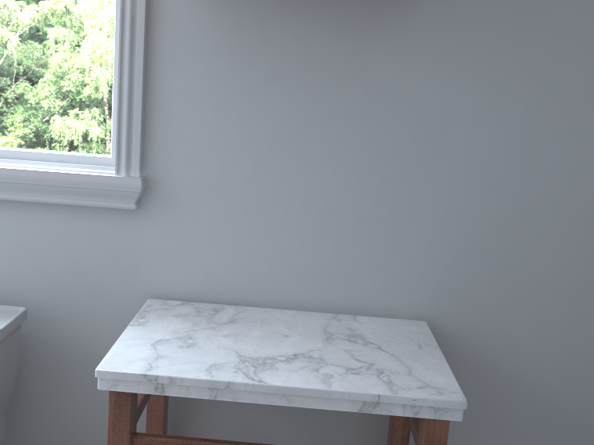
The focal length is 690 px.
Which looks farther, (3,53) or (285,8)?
(3,53)

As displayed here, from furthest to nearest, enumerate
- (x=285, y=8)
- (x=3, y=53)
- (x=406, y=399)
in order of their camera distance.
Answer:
(x=3, y=53) > (x=285, y=8) > (x=406, y=399)

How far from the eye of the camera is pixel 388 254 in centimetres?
205

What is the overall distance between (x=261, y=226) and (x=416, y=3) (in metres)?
0.76

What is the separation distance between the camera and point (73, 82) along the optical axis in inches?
532

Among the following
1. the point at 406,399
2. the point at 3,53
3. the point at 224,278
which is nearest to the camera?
the point at 406,399

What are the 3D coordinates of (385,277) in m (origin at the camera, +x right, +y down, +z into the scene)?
(0.26, 0.16, 2.06)

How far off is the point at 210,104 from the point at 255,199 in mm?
305

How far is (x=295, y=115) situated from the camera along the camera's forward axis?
1.98 metres

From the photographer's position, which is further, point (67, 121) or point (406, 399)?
point (67, 121)

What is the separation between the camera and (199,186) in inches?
79.5

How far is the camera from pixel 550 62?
6.36 ft

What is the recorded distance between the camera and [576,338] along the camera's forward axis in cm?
209

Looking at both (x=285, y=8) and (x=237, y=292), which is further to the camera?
(x=237, y=292)

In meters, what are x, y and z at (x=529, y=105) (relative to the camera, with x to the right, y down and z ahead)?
(0.65, -0.33, 1.96)

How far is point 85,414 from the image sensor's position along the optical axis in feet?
7.08

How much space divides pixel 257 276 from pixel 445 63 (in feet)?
2.67

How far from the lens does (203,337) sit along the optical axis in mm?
1793

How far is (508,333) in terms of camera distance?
2.09m

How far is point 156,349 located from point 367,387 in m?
0.51

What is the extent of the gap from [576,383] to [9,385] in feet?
5.47

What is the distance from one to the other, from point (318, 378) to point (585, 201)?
97cm

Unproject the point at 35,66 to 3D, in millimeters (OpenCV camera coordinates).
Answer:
(-5112, -3046, 13299)
